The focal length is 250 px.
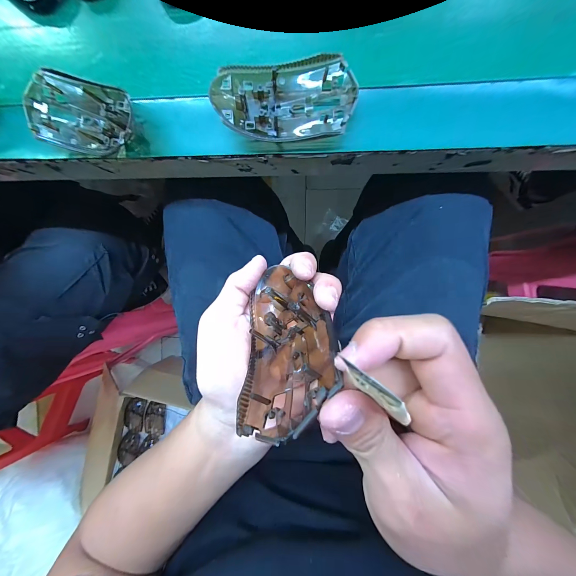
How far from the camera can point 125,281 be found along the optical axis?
493 mm

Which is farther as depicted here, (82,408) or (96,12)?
(82,408)

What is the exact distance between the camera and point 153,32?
226 mm

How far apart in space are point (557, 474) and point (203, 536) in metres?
0.83

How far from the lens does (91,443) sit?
2.687 feet

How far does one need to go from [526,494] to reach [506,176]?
0.94m

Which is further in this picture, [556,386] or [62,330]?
[556,386]

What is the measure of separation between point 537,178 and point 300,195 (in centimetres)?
74.0

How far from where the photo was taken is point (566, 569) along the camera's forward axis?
0.637ft

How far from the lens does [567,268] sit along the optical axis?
0.83m

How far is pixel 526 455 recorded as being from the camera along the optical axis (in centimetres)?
64.7

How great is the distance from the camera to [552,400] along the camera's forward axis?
23.57 inches

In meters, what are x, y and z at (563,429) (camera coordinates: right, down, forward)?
(0.648, 0.332, 0.580)

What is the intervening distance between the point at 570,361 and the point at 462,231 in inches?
23.05

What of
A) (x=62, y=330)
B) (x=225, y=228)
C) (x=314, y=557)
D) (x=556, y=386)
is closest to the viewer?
(x=314, y=557)

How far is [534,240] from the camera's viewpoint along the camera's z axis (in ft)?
2.98

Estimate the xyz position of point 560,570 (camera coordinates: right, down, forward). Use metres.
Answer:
(0.214, 0.222, 0.194)

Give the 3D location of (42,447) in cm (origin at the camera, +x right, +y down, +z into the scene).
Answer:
(-91.8, 59.9, 92.3)

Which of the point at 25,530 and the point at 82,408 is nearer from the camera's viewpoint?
the point at 25,530

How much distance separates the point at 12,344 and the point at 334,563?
0.52m

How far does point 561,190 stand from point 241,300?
102.3cm

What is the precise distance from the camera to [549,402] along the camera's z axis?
60.5cm

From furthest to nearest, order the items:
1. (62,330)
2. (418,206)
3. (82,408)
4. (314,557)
(82,408)
(62,330)
(418,206)
(314,557)
